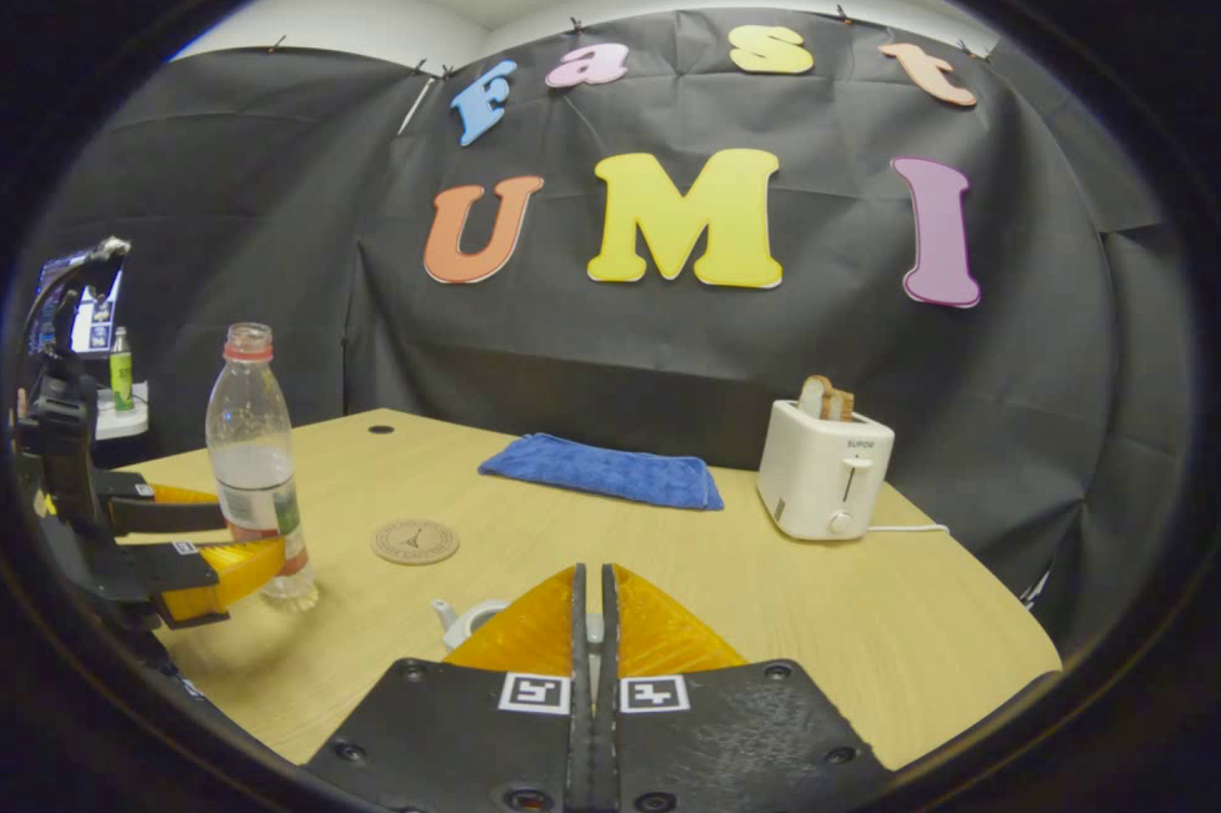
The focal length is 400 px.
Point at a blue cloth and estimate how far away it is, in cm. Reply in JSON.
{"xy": [543, 460], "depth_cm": 62.2}
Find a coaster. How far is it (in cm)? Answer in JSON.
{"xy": [410, 541], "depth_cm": 36.2}
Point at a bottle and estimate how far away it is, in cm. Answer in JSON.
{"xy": [265, 443], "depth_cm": 17.6}
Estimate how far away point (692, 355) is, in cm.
67.5
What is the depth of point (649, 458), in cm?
66.9
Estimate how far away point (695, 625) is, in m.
0.096
